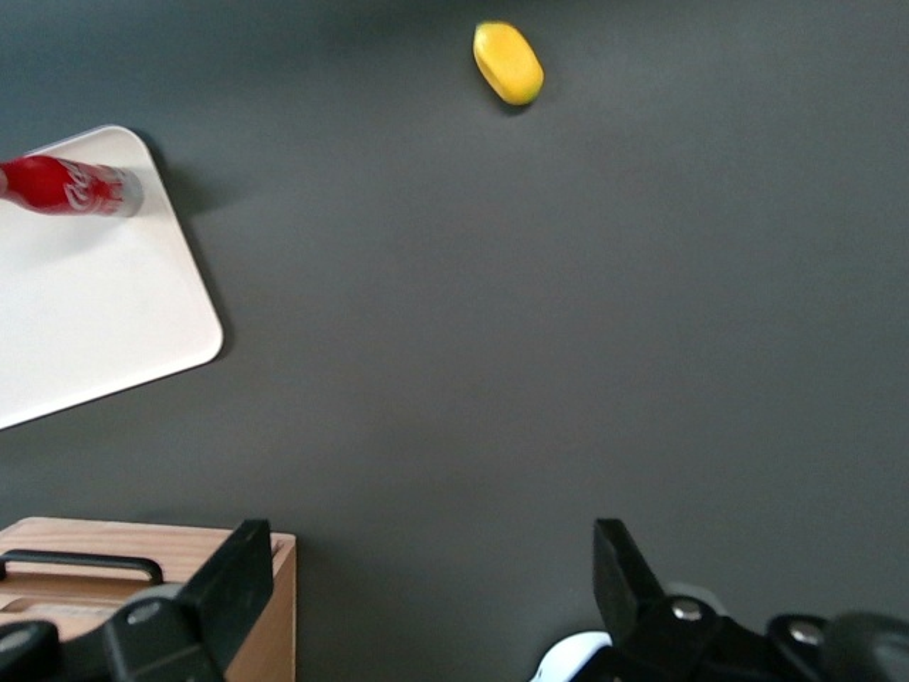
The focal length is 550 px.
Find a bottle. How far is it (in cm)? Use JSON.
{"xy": [49, 185], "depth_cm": 45.8}
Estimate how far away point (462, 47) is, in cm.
55.7
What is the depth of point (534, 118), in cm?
57.0
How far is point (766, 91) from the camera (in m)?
0.56
